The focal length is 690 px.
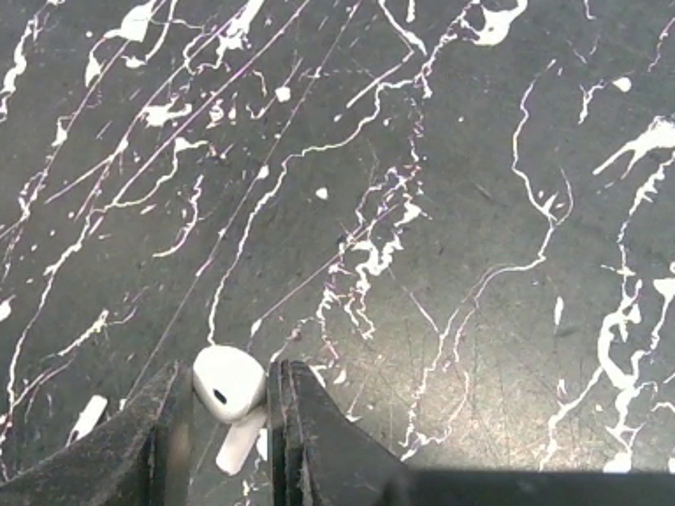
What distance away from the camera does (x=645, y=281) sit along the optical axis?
0.27 m

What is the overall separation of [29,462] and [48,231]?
0.23 meters

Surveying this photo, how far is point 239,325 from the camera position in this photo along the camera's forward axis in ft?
0.91

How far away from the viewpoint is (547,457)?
10.03 inches

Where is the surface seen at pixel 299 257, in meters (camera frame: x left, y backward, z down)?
(0.016, -0.282, 0.002)

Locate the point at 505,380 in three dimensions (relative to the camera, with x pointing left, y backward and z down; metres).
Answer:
(-0.062, -0.263, 0.048)

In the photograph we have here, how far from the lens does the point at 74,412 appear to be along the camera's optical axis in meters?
0.27

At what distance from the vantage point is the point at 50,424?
0.27 metres

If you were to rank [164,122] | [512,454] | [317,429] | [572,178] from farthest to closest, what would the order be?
[164,122] → [572,178] → [512,454] → [317,429]

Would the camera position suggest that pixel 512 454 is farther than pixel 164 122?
No

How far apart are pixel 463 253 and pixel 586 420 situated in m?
0.08

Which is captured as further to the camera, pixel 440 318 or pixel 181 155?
pixel 181 155

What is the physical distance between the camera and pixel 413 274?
0.28m

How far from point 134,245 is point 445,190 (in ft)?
0.43

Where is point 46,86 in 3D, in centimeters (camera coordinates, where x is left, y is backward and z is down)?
(13.5, -31.3, -7.7)

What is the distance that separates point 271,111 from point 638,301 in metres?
0.16

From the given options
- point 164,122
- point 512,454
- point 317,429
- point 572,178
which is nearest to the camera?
point 317,429

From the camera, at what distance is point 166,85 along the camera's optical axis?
30.8 centimetres

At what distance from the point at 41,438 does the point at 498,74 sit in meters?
0.24

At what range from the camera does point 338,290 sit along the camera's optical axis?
277 mm

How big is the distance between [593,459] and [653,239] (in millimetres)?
85

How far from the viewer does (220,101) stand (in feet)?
0.99

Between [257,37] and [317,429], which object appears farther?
[257,37]
